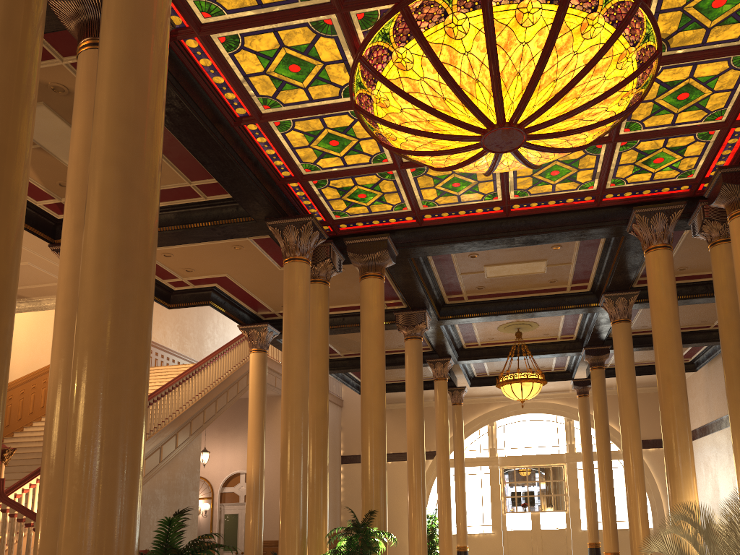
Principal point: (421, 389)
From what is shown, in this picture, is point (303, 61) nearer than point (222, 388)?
Yes

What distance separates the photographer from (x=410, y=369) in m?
12.1

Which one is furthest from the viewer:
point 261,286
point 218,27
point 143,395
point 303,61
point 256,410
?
point 256,410

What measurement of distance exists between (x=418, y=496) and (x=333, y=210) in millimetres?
5498

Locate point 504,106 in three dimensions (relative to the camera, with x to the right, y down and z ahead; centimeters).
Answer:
(73, -257, 571)

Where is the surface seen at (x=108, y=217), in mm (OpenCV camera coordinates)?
(-1563, -856, 3136)

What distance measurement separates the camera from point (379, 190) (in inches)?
323

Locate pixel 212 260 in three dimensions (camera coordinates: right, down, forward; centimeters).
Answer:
(-342, -211, 1028)

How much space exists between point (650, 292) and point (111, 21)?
687 cm

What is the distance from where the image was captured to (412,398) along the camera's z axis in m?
12.0

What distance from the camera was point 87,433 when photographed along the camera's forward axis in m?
2.93

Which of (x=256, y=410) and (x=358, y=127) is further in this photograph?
(x=256, y=410)

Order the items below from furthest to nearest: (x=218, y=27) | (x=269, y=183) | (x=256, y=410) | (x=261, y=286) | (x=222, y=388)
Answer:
(x=222, y=388)
(x=256, y=410)
(x=261, y=286)
(x=269, y=183)
(x=218, y=27)

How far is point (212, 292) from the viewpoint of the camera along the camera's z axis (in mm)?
11521

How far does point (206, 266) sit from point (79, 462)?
27.0 feet

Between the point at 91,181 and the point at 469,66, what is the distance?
3433 millimetres

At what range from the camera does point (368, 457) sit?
8440mm

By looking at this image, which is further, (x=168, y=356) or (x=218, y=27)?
(x=168, y=356)

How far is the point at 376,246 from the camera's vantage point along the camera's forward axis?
8.85m

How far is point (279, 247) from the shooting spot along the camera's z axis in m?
9.88

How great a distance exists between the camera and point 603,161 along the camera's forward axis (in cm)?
771

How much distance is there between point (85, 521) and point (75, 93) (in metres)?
3.21

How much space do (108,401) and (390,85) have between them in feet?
13.5
